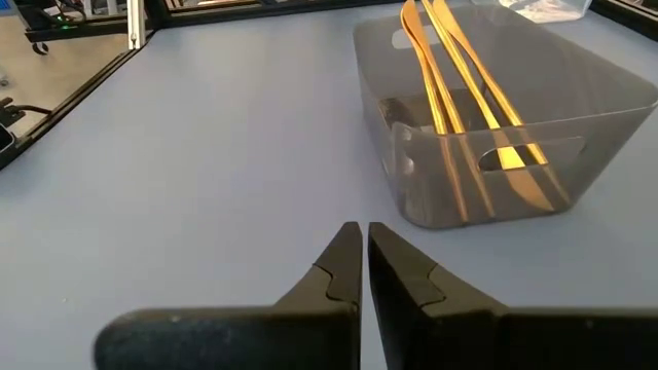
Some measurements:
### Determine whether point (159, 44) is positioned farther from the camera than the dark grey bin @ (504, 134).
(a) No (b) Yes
(b)

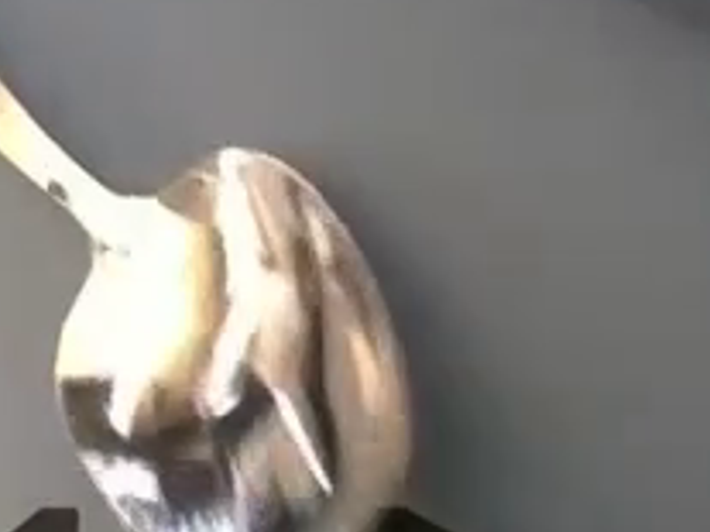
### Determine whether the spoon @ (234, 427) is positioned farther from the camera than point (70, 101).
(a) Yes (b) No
(b)

